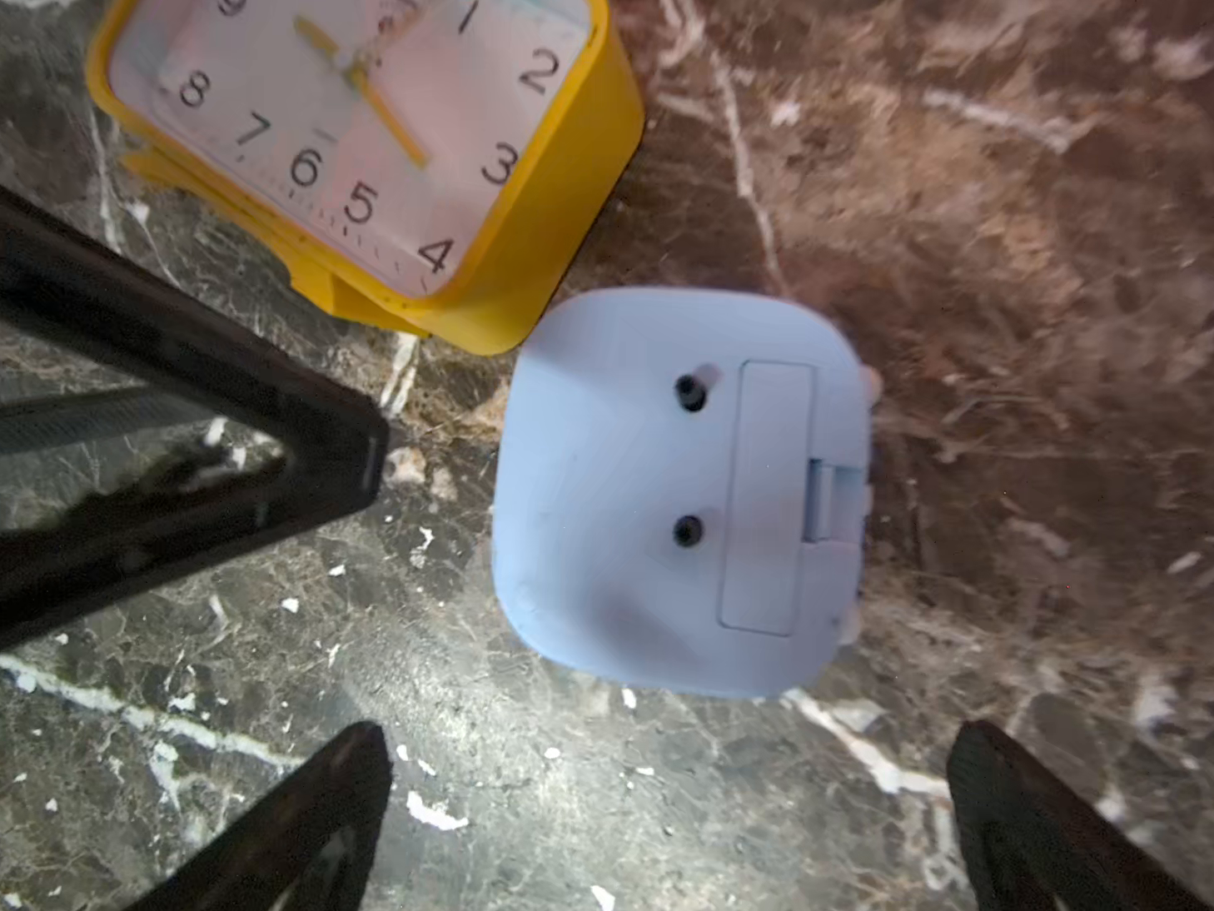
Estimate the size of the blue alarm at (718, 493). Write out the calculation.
Actual size ≈ 8.6 cm
Edge pixels: (497, 467), (869, 511)
Apparent size = √((869 - 497)² + (511 - 467)²) = 375 px
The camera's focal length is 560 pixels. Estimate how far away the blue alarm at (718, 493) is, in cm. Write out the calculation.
Depth = focal length × actual size / apparent size = 560 × 8.6 / 375 = 12.8 cm
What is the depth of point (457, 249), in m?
0.156
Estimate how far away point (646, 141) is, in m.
0.180
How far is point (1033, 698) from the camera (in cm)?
15.2
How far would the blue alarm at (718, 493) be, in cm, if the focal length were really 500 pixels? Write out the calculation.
Depth = focal length × actual size / apparent size = 500 × 8.6 / 375 = 11.5 cm
